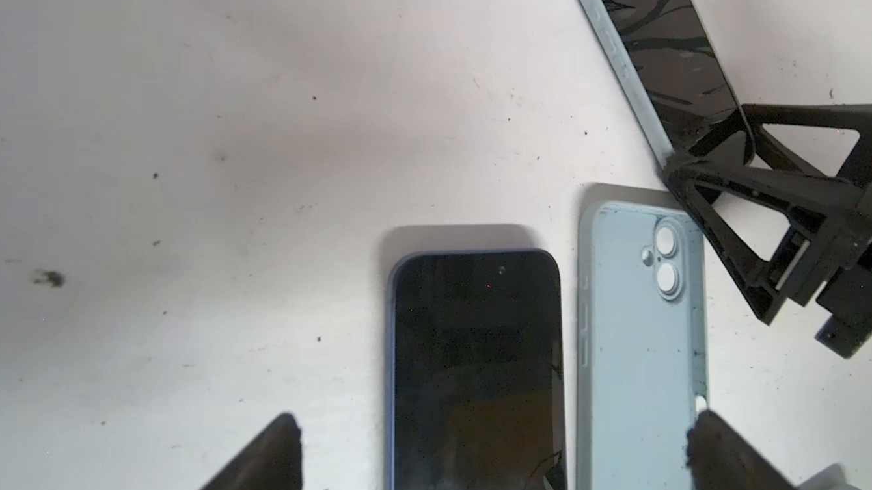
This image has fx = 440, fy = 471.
1. Tell me whether the jaws would still fall short of the blue phone at (476, 466) once pushed 77 mm along their axis. True or false?
False.
2. The light-blue case at (641, 329), left of the hand or right of it? Tell me briefly.
Going by the photo, right.
3. how far left-right is the blue phone at (476, 466) relative to the hand
Tell me briefly.
Should be 5 mm left.
4. how much further forward from fingertips to the light-blue case at (641, 329)
Tell me briefly.
100 mm forward.
